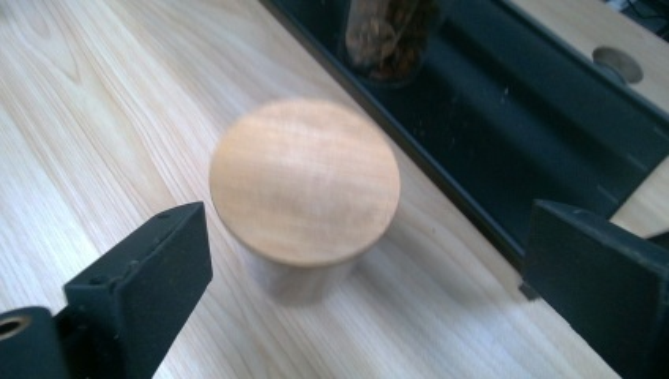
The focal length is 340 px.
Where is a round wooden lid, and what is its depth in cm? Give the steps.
Pixel: (305, 172)
Endpoints: (210, 183), (399, 183)
Apparent span = 399 - 210 = 189 px
Real span ~ 6.6 cm
Distance from the camera = focal length * real span / apparent span = 340 * 6.6 / 189 = 11.9 cm
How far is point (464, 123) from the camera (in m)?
0.24
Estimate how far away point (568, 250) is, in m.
0.07
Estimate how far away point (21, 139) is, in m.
0.20
